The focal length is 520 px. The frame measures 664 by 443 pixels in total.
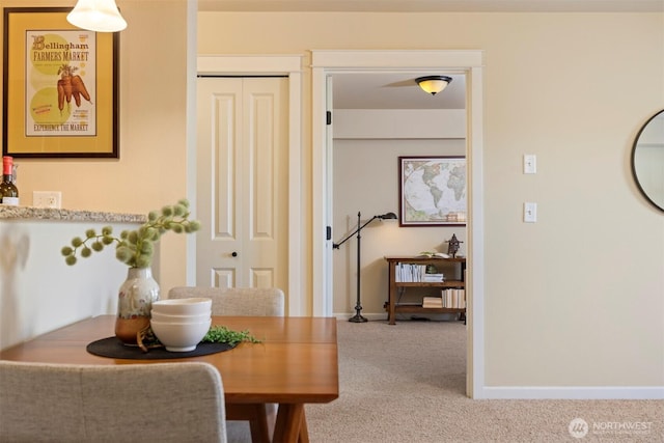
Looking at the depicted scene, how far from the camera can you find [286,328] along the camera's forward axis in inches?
60.1

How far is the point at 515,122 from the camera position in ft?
9.47

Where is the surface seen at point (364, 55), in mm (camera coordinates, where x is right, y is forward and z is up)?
(183, 2889, 930)

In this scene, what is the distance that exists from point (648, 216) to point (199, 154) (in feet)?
8.50

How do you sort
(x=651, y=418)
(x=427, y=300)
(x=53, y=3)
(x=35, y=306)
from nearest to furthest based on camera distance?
(x=35, y=306), (x=53, y=3), (x=651, y=418), (x=427, y=300)

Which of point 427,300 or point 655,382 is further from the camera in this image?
point 427,300

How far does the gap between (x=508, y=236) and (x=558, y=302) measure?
1.54ft

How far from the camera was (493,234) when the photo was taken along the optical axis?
9.45 ft

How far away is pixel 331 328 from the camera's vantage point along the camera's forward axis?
1537 mm

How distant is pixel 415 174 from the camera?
18.6 ft

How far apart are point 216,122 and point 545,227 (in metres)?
1.98

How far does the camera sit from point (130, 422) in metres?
0.77

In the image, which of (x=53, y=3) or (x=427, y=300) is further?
(x=427, y=300)

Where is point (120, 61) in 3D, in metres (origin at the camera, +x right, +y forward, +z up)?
(-0.91, 2.22, 0.69)

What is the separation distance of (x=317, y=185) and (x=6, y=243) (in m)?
1.79

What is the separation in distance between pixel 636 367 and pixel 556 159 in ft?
4.11

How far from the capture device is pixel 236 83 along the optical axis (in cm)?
300

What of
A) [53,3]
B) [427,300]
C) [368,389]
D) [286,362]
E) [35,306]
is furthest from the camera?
[427,300]

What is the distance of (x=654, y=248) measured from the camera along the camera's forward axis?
289cm

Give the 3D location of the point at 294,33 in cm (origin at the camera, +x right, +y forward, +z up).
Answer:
(-21, 291, 106)

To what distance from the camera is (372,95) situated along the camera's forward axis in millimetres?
4941

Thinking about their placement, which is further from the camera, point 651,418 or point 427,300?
point 427,300

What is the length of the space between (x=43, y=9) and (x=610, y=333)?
326 centimetres
